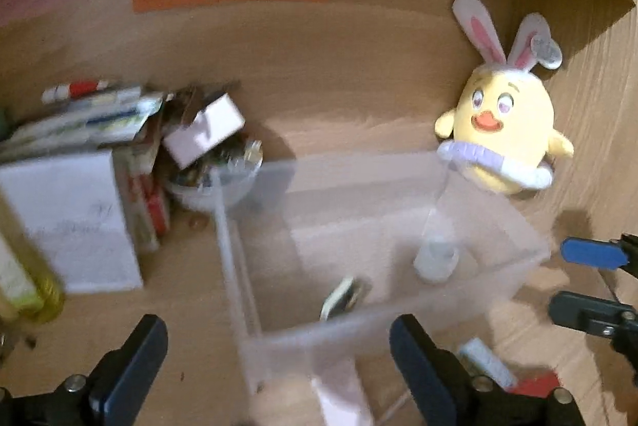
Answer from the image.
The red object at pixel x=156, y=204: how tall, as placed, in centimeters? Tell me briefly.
I'd say 5.4 cm.

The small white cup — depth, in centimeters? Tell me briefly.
Maybe 25.3 cm.

